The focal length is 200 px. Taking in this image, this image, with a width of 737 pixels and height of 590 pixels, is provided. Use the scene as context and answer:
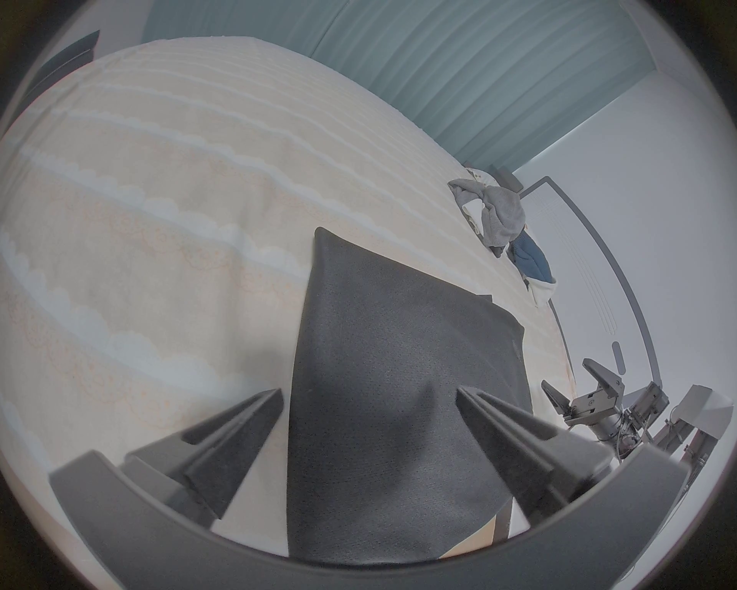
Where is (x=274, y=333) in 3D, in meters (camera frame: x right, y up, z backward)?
(-0.048, -0.020, -0.096)

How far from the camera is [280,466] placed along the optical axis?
6.9 cm

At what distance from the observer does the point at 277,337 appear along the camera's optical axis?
96 mm

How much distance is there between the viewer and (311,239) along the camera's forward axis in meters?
0.136

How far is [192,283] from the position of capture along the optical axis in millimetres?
80

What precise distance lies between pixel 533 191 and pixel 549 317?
1001 mm

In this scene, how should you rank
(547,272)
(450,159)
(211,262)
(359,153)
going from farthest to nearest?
1. (450,159)
2. (547,272)
3. (359,153)
4. (211,262)

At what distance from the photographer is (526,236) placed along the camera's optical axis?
21.47 inches

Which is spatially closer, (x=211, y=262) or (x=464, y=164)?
(x=211, y=262)

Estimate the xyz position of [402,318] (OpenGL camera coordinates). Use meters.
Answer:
(0.025, -0.017, -0.143)

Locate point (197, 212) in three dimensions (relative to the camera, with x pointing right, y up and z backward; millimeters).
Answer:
(-103, 51, -93)

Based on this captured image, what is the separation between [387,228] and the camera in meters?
0.198

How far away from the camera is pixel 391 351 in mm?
126

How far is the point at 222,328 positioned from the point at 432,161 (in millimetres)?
673

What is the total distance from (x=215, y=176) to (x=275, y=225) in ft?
0.203

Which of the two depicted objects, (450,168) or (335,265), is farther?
(450,168)

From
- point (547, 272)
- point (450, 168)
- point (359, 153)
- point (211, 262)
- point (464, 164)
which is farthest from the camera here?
point (464, 164)

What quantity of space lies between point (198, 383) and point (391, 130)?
642 millimetres

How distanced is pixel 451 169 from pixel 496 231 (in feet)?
1.635

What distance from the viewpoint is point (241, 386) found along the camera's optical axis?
0.076 meters

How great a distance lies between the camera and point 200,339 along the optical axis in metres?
0.073

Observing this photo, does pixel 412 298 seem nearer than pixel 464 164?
Yes

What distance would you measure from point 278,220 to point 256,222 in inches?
0.63
